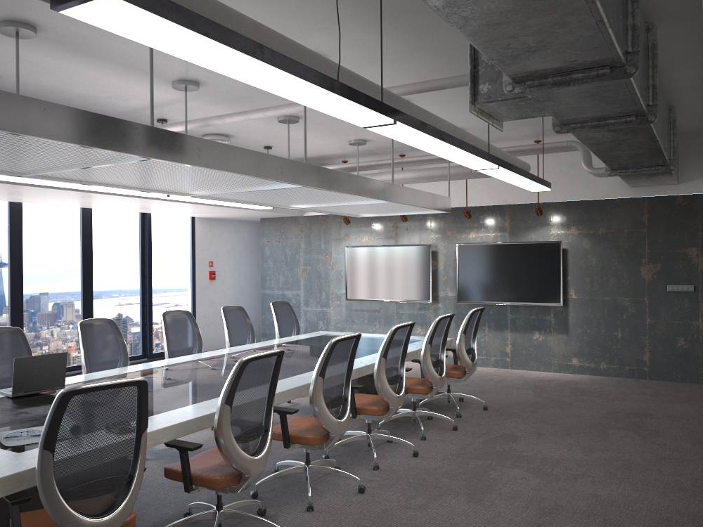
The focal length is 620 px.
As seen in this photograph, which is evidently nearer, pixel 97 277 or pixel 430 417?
pixel 430 417

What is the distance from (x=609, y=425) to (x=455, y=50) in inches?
156

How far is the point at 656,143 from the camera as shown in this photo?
214 inches

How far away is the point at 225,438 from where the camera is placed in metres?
3.45

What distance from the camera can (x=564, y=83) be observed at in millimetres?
3407

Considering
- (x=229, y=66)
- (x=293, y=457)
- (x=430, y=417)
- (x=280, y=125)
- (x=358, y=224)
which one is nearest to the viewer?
(x=229, y=66)

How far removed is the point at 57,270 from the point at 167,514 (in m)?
6.28

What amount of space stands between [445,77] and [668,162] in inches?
115

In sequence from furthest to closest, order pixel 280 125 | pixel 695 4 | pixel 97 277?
1. pixel 97 277
2. pixel 280 125
3. pixel 695 4

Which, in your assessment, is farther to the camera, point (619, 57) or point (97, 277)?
point (97, 277)

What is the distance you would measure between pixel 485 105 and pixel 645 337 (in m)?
5.95

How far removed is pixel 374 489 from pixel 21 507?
2302 mm

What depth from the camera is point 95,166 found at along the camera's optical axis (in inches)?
158

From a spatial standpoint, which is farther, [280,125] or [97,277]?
[97,277]

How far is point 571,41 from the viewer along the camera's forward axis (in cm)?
289

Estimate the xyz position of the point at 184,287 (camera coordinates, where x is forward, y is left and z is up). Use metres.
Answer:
(11.48, 3.07, -0.45)

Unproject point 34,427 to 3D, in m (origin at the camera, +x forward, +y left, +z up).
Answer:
(3.51, 1.78, -0.92)

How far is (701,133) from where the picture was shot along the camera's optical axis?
8282mm

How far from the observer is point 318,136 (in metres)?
8.32

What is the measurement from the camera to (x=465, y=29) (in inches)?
107

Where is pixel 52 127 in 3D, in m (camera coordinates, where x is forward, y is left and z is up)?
(3.16, 1.51, 0.69)

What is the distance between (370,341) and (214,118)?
3.02 meters

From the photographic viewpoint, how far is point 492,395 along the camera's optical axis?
303 inches
